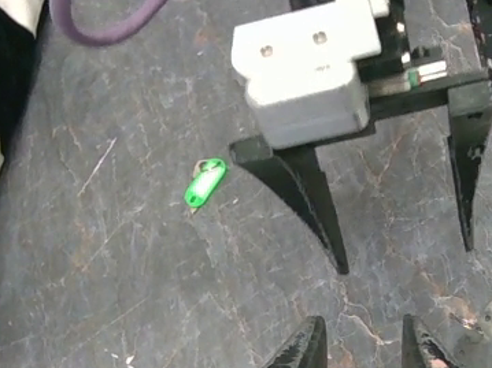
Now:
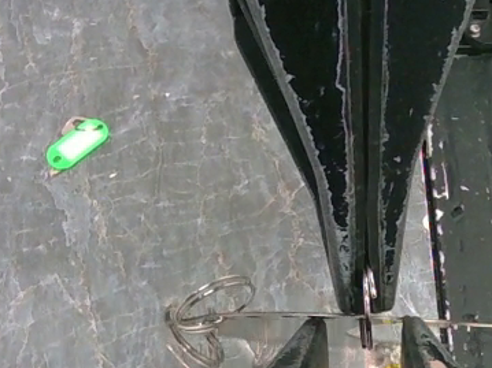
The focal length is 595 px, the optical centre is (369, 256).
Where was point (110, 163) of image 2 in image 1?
[231, 191]
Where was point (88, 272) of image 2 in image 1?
[231, 285]
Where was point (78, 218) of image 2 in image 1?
[216, 243]
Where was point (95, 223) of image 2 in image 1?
[229, 244]
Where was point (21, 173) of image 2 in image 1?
[172, 217]
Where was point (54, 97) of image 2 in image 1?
[183, 149]
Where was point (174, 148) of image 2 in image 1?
hidden
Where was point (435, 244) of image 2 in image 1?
out of view
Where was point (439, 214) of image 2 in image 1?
out of view
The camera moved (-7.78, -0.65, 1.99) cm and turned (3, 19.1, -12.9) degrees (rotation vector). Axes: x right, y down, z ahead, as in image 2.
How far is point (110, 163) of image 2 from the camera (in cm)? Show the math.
Same point in image 1: (231, 191)
Lens distortion: small
With the camera's turn undone = (231, 191) rotated by (-3, -19.1, 12.9) degrees = (17, 158)
Shift in x = 17 - 110 = -93 px
Pixels from centre = 17 - 369 = -352 px
Depth = (focal length * move right - pixels from centre * move ahead) / shift = (595 * (-7.78) - (-352) * 1.99) / (-93) = (-4629.1 - (-700.48)) / (-93) = -3928.62 / (-93) = 42.2 cm
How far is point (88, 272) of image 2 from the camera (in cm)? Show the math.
Same point in image 1: (231, 285)
Lens distortion: small
With the camera's turn undone = (231, 285) rotated by (-3, -19.1, 12.9) degrees = (-12, 262)
Shift in x = -12 - 88 = -100 px
Pixels from centre = -12 - 369 = -381 px
Depth = (focal length * move right - pixels from centre * move ahead) / shift = (595 * (-7.78) - (-381) * 1.99) / (-100) = (-4629.1 - (-758.19)) / (-100) = -3870.91 / (-100) = 38.7 cm
